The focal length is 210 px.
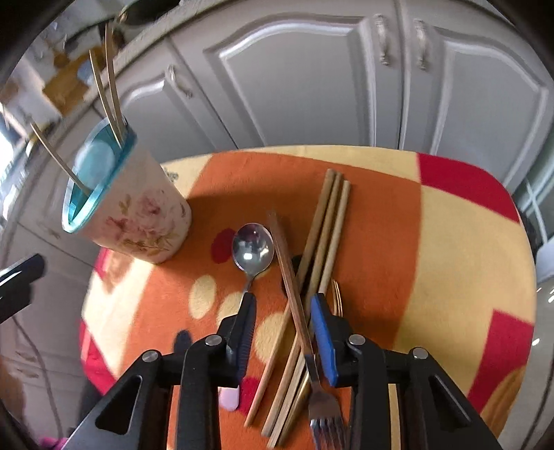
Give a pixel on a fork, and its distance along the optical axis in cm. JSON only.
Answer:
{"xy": [323, 412], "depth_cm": 10.8}

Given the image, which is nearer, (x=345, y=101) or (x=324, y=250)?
(x=324, y=250)

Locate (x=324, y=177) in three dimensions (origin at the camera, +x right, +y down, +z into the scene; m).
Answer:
(0.044, -0.066, 0.197)

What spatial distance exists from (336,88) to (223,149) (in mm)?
381

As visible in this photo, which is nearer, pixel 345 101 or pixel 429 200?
pixel 429 200

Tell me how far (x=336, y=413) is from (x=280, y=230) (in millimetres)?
144

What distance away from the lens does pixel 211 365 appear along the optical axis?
68 millimetres

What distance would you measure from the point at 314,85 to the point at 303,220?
13.45 inches

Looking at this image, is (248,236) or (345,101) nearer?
(248,236)

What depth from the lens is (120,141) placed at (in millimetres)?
123

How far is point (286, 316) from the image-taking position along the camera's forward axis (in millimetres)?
154

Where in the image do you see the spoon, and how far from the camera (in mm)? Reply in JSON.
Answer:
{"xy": [252, 249], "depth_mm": 169}

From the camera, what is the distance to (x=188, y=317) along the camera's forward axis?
180 mm

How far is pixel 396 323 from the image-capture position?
0.420 ft

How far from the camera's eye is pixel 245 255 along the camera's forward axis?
0.171 metres

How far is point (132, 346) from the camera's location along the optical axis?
0.186 m

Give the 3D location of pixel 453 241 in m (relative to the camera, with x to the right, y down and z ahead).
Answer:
(0.144, -0.003, 0.133)

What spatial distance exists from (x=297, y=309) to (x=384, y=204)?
0.114 metres

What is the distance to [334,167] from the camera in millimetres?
199
